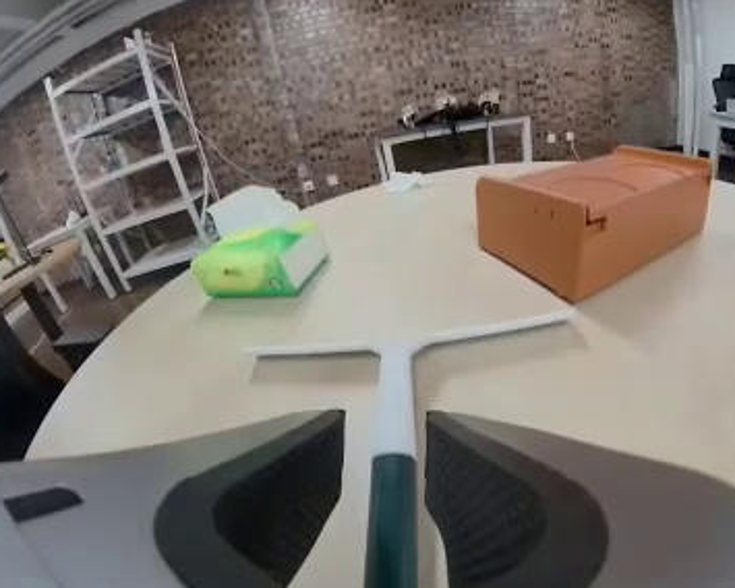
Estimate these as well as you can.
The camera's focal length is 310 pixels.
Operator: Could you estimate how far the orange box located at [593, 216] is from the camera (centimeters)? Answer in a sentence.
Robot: Seen from the camera, the orange box located at [593, 216] lies at a depth of 17.9 centimetres.
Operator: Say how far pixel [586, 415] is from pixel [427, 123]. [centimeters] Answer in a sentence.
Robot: The vector from pixel [586, 415] to pixel [427, 123] has a length of 230.0 centimetres.
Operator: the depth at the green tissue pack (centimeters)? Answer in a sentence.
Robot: The distance between the lens and the green tissue pack is 31.4 centimetres.
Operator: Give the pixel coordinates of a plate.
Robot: This image doesn't seem to have a plate in it.
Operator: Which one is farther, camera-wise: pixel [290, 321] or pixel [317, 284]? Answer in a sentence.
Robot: Ranking pixel [290, 321] and pixel [317, 284] by depth, the farther comes out as pixel [317, 284].
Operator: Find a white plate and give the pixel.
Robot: I can't see the white plate here.
